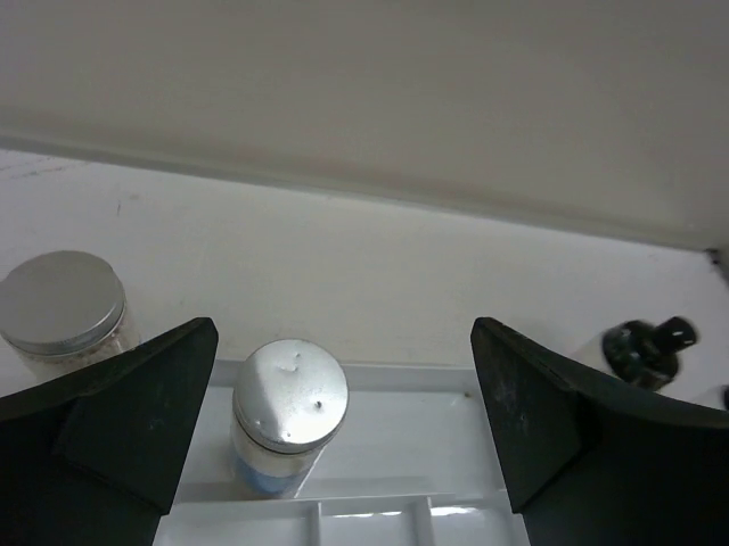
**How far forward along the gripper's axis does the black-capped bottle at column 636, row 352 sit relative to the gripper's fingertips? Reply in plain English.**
About 9.7 cm.

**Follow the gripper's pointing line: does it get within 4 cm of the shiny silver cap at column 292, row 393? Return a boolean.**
false

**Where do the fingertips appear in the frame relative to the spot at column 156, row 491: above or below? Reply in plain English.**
In the frame, the fingertips are above the spot at column 156, row 491.

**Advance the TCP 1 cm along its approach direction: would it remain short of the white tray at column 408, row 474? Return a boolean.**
true

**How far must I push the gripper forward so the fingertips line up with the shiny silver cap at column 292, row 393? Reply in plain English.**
1.5 cm.

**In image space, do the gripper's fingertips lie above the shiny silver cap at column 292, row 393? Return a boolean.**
True.

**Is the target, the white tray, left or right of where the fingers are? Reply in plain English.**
right

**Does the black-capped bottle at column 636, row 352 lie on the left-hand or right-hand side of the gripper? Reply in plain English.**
Right, that's it.

